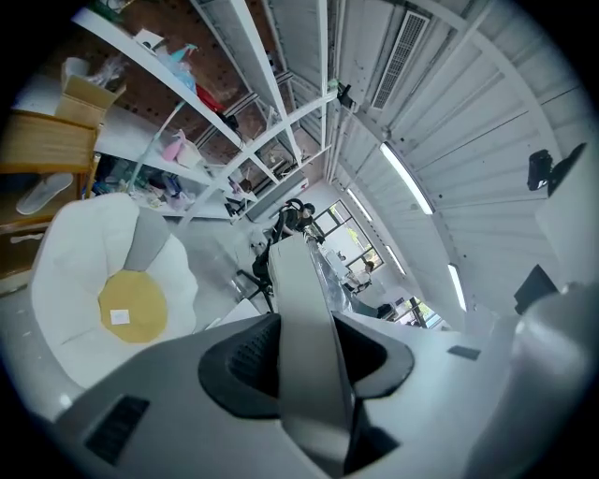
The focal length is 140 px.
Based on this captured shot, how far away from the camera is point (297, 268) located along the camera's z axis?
0.106m

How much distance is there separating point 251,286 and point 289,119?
190.7 cm

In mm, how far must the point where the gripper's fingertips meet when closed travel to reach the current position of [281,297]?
28

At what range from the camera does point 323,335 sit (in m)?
0.083

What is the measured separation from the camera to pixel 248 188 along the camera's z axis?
6.021 feet

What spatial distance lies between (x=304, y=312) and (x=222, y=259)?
5.887ft

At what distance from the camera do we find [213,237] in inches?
66.27

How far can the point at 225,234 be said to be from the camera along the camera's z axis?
1.945 meters

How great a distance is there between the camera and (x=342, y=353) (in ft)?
0.248

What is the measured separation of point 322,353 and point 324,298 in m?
0.037

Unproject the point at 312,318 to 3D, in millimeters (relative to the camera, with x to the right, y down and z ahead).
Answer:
(7, 52, 91)

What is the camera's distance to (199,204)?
4.051 ft

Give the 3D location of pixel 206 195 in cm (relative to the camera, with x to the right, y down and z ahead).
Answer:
(-94.1, -47.4, 120.2)

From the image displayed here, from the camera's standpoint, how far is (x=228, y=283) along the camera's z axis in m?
1.462

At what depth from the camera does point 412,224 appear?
3053 mm

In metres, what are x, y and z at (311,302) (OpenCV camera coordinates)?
(0.007, 0.042, 0.095)

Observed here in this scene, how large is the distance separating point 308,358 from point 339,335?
0.026 m

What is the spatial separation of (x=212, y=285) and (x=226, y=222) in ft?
4.011

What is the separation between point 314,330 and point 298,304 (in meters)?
0.021
